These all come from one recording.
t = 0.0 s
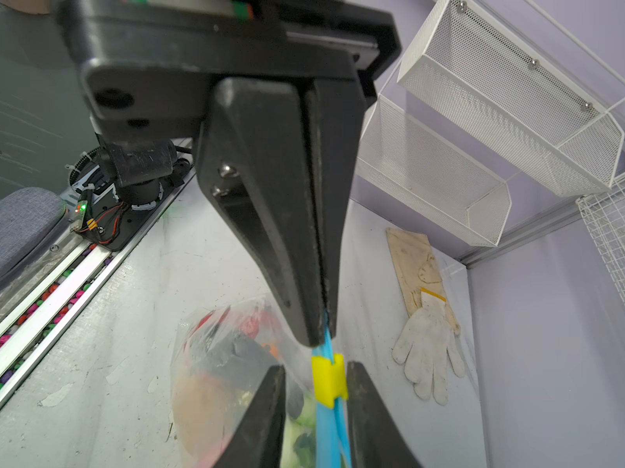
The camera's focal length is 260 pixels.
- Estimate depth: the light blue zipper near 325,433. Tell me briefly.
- 8.5 cm.
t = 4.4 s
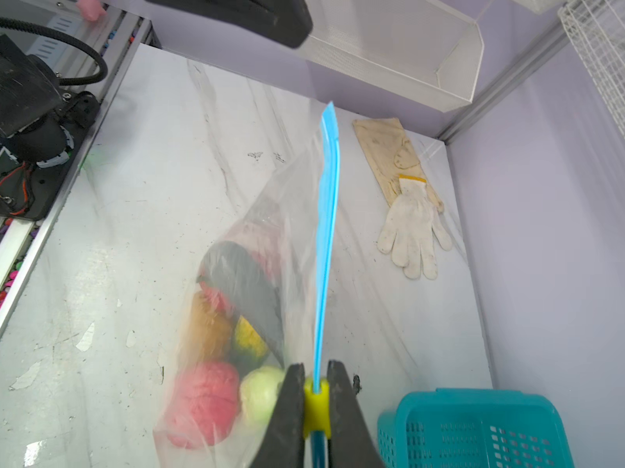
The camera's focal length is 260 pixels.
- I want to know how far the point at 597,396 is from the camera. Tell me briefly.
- 36.4 cm.
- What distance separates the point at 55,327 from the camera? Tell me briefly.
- Somewhere near 31.2 cm.
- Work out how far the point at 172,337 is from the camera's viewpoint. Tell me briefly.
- 34.6 cm or so.
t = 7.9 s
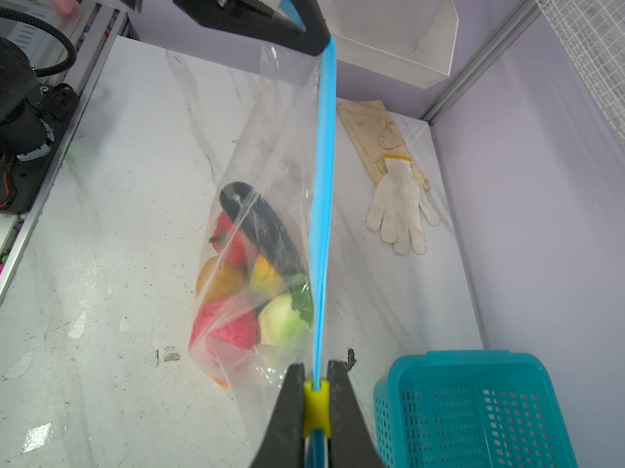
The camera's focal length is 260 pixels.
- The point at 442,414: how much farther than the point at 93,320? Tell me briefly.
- Something like 9.5 cm.
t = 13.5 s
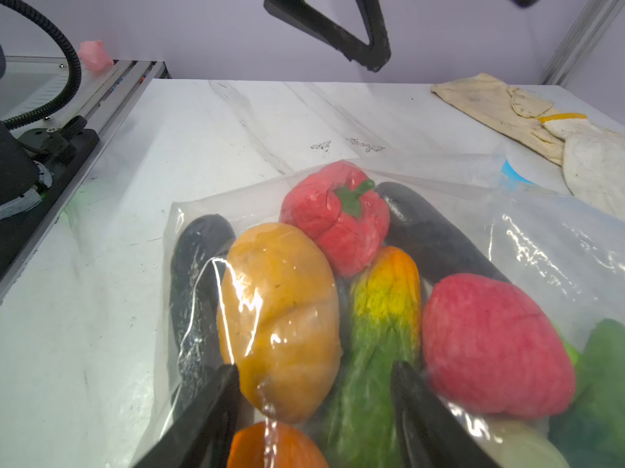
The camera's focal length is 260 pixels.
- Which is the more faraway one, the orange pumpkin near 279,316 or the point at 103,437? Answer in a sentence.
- The point at 103,437 is deeper.
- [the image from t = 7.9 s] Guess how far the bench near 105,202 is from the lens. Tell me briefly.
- 37.3 cm from the camera.
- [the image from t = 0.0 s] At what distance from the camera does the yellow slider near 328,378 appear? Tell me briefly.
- 8.9 cm or so.
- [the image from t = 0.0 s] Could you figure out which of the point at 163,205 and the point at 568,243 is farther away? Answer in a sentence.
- That would be the point at 568,243.
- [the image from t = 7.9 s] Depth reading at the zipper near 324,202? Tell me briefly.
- 10.0 cm or so.
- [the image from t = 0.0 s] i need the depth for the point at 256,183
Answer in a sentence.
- That's 7.1 cm.
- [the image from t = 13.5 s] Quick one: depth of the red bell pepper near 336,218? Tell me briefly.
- Somewhere near 14.9 cm.
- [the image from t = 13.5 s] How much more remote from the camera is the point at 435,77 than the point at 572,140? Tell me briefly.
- About 17.1 cm further away.
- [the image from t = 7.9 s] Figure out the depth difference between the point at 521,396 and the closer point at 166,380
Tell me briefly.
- Looks like 6.7 cm.
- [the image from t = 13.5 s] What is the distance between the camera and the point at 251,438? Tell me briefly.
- Depth: 9.7 cm.
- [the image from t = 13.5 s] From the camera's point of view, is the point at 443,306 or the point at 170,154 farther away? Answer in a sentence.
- The point at 170,154, it's more distant.
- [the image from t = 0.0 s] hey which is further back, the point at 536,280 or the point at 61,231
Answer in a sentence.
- It would be the point at 536,280.
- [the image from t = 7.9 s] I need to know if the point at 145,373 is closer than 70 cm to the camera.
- Yes.
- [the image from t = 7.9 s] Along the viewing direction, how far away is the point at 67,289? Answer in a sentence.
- Its depth is about 32.6 cm.
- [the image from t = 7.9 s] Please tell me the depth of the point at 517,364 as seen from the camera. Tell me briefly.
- Approximately 37.6 cm.
